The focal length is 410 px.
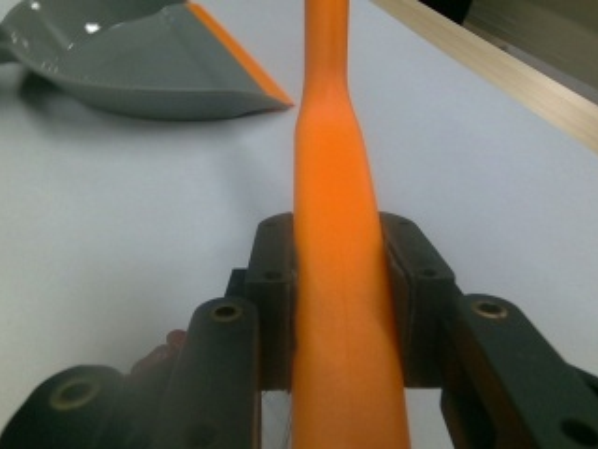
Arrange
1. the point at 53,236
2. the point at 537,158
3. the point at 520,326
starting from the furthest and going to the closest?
the point at 537,158, the point at 53,236, the point at 520,326

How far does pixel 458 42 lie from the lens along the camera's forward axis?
1.310 ft

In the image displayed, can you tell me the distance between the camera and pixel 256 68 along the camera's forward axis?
29.5cm

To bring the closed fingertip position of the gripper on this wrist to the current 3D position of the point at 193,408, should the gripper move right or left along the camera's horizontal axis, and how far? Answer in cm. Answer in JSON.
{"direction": "left", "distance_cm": 2.2}

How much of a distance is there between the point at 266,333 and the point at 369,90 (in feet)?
0.813

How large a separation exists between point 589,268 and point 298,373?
18.0 cm

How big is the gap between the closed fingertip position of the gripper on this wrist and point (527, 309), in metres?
0.113

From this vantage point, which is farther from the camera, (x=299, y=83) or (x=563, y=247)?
(x=299, y=83)

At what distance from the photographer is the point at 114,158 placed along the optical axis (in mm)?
223

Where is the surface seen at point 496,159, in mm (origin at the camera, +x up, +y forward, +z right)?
(39, 244, 119)

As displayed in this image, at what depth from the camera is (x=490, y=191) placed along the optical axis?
8.83 inches

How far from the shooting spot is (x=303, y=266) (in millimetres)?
89

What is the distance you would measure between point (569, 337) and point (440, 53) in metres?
0.254

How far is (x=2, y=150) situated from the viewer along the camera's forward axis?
0.727 ft

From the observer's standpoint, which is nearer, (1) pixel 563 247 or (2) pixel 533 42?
(1) pixel 563 247

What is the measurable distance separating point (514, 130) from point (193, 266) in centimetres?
22.4

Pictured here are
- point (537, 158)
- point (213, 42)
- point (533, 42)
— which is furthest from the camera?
point (533, 42)

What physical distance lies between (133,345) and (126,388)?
0.329 feet

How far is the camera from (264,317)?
7.6 centimetres

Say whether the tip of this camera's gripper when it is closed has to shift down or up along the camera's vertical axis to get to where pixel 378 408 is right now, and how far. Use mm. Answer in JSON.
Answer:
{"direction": "down", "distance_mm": 24}

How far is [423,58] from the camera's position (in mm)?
327

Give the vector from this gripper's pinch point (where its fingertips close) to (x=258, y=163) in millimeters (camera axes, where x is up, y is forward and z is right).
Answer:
(42, 115, -31)

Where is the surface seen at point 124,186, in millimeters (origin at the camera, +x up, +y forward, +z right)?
(20, 209, -90)

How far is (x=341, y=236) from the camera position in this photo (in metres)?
0.091

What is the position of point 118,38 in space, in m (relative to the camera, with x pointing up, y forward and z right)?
(0.144, 0.311, -0.139)

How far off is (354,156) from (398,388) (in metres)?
0.056

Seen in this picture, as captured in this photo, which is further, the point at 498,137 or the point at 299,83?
the point at 299,83
